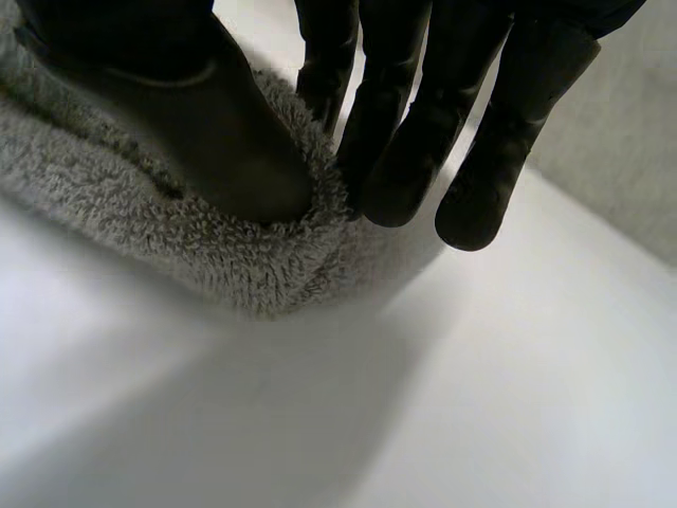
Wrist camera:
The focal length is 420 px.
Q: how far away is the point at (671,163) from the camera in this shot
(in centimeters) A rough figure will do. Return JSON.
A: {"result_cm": 49}
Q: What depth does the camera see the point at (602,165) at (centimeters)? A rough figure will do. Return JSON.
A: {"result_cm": 52}
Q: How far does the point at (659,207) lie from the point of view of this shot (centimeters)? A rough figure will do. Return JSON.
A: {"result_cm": 50}
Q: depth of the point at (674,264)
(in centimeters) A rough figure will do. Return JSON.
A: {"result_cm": 51}
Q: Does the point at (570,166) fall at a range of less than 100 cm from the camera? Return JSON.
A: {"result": true}
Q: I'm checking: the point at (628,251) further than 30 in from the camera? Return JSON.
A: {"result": false}
